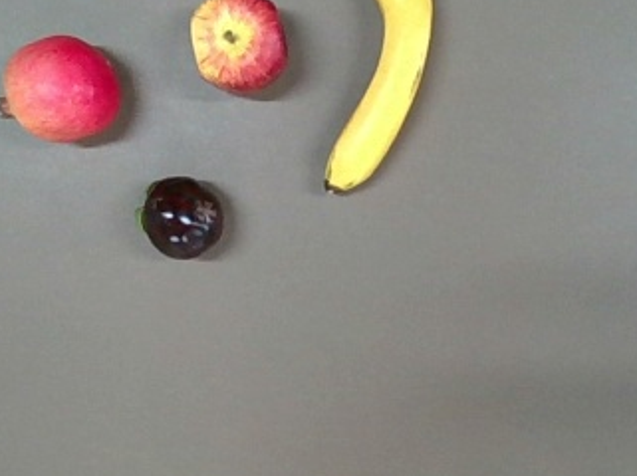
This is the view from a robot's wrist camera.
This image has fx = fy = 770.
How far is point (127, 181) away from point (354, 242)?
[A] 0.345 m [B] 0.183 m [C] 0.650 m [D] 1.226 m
B
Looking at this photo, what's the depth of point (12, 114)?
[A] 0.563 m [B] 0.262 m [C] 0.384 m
A
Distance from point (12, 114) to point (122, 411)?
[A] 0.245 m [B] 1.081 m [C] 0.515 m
A
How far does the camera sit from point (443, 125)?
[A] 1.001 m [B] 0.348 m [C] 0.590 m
C
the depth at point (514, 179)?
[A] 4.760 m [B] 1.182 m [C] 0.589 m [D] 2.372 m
C
